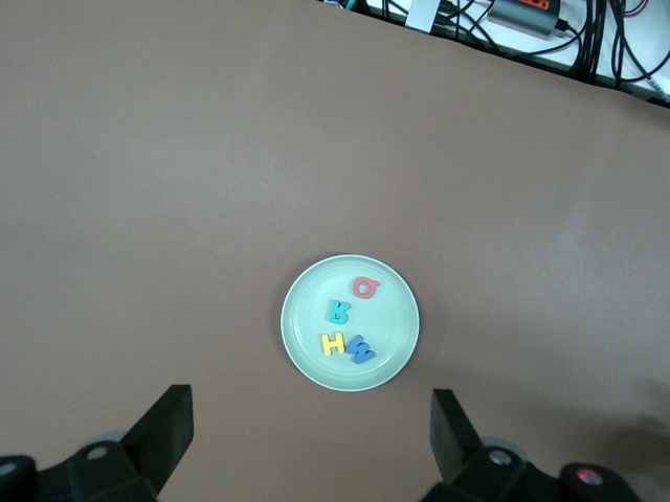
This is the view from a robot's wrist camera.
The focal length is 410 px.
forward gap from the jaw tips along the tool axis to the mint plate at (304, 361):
42 cm
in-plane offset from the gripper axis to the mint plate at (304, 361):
left 4 cm, down 13 cm
